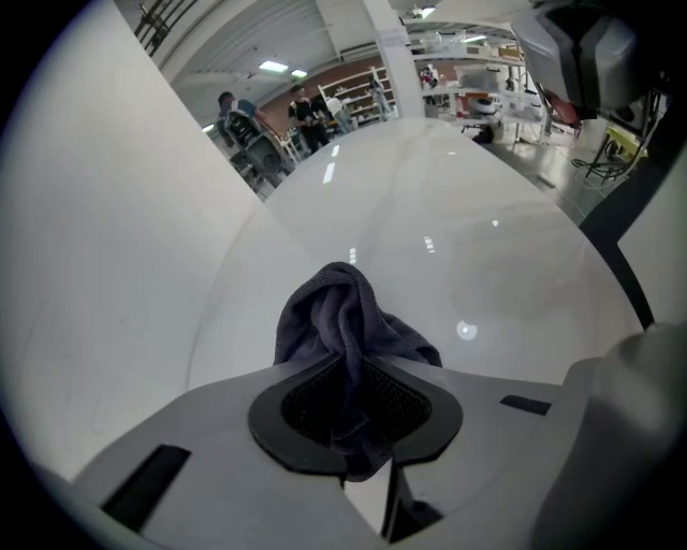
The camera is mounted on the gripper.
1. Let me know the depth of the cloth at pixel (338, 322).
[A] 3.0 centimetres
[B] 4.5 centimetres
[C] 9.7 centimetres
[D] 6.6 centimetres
[C] 9.7 centimetres
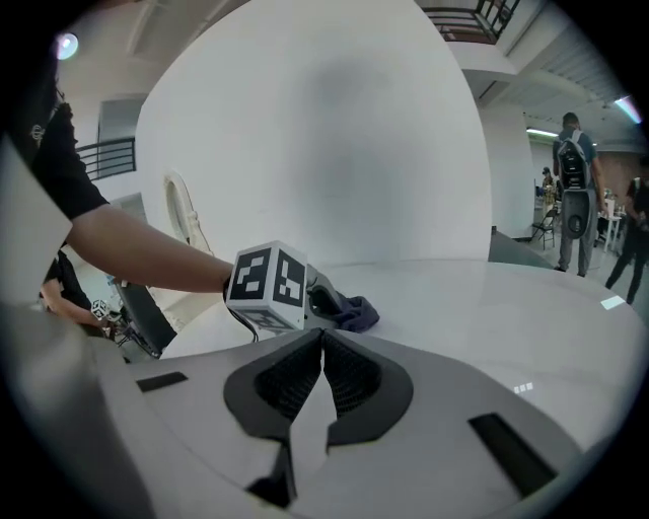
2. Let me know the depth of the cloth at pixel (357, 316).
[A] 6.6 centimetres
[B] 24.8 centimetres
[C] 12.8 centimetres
[B] 24.8 centimetres
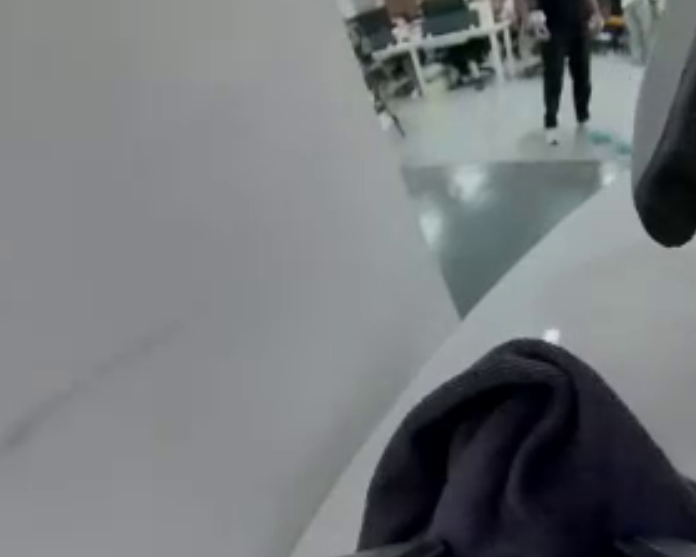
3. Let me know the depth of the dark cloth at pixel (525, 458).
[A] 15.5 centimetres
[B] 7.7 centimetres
[B] 7.7 centimetres
